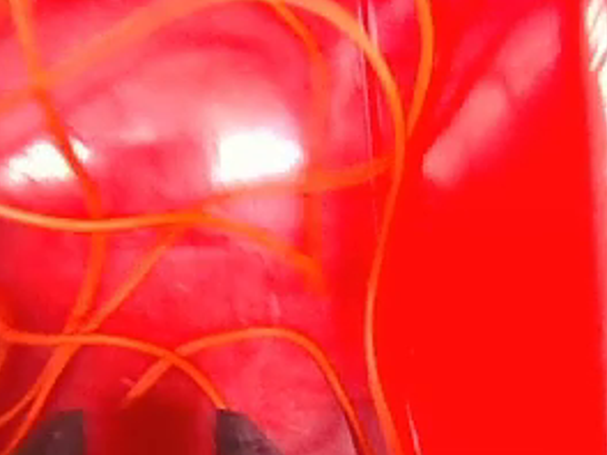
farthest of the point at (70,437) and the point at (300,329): point at (300,329)
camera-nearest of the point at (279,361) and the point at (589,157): point at (589,157)
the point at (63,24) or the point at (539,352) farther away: point at (63,24)
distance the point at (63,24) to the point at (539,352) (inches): 3.9
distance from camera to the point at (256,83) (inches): 6.5
